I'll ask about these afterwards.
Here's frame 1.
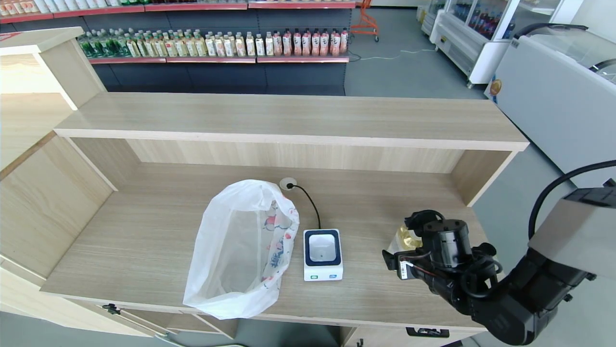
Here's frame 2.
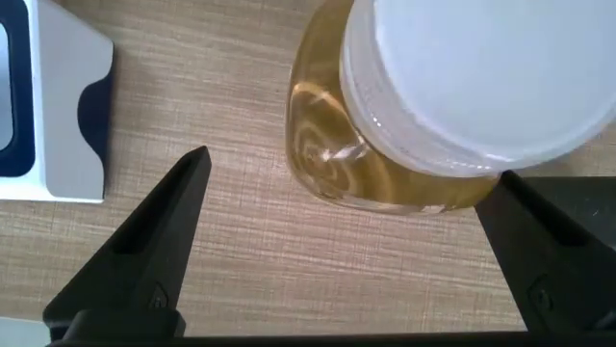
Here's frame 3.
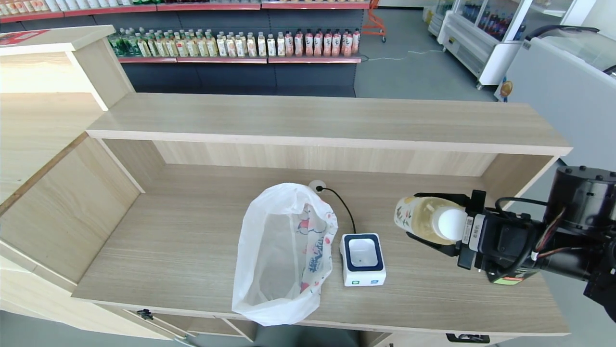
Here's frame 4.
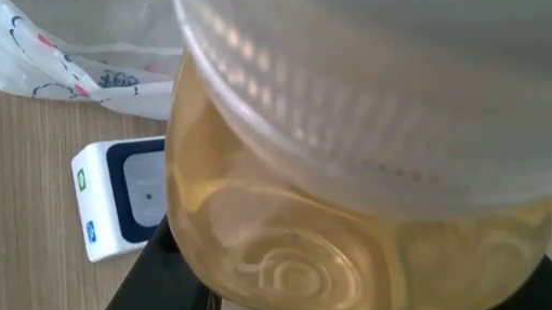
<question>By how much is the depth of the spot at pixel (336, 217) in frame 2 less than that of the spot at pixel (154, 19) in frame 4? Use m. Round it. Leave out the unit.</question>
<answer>0.20</answer>
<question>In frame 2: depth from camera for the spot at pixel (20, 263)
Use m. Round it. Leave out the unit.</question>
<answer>0.21</answer>
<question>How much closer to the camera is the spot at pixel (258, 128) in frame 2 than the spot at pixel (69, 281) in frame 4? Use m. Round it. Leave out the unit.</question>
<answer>0.08</answer>
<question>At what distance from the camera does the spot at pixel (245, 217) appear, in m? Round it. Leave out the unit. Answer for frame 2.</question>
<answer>0.22</answer>
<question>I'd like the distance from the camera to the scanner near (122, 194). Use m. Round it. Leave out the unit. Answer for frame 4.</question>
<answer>0.29</answer>
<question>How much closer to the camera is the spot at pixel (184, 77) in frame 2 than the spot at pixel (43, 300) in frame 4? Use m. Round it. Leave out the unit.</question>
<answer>0.07</answer>
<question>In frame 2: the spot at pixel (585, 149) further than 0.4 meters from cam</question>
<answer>No.</answer>
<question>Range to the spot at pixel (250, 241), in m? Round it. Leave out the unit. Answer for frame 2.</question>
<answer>0.22</answer>
